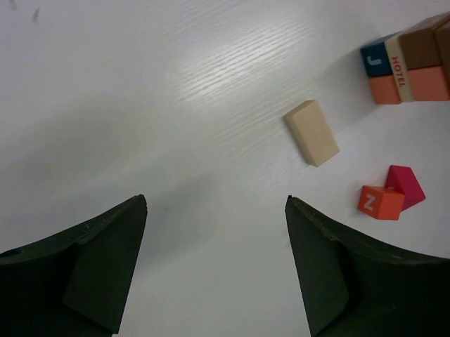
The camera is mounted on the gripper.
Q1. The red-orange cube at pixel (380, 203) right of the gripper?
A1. Yes.

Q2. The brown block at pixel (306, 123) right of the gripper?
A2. Yes.

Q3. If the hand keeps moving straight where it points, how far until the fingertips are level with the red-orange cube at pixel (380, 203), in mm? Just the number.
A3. 71

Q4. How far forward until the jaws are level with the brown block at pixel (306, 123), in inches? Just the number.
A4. 4.6

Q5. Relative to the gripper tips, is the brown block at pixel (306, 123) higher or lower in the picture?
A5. Higher.

